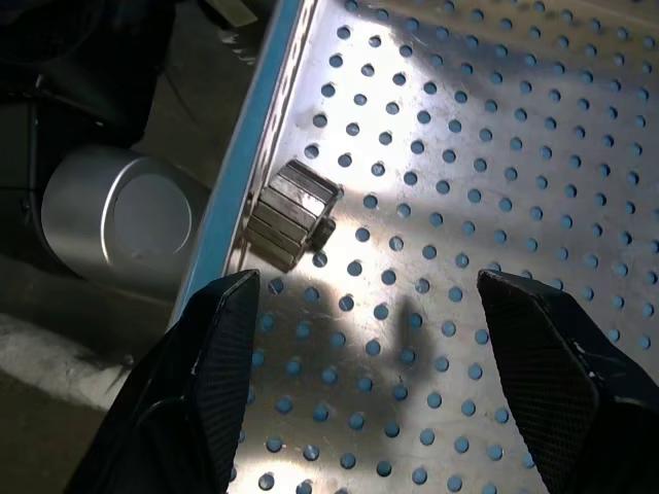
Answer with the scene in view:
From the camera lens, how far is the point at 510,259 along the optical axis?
0.18m

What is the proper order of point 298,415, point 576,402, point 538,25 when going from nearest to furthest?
point 576,402 < point 298,415 < point 538,25

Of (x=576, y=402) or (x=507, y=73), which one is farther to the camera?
(x=507, y=73)

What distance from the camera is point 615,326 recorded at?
0.18 m

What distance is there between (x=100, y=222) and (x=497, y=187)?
0.785 feet

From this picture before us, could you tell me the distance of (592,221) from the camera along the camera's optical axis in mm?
192

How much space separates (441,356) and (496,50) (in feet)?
0.50

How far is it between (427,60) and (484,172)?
6.2 centimetres

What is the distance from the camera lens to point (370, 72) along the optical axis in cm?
19.3

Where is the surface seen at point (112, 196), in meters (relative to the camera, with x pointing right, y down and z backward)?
(-0.138, -0.032, -0.265)

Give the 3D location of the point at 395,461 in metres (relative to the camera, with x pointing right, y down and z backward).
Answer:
(0.029, 0.087, -0.160)

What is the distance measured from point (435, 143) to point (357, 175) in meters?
0.04

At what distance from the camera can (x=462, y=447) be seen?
0.16 metres

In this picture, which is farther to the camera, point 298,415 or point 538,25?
point 538,25

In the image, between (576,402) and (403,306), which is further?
(403,306)

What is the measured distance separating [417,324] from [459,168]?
77mm

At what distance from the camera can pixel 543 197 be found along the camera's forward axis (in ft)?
0.63

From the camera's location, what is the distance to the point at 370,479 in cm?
15.8

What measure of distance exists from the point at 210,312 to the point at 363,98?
0.15 meters

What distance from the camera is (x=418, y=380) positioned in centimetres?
16.6

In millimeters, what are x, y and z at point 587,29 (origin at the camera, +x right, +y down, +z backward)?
(138, -112, -208)

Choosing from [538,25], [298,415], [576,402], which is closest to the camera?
[576,402]

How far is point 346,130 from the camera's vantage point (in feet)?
0.62
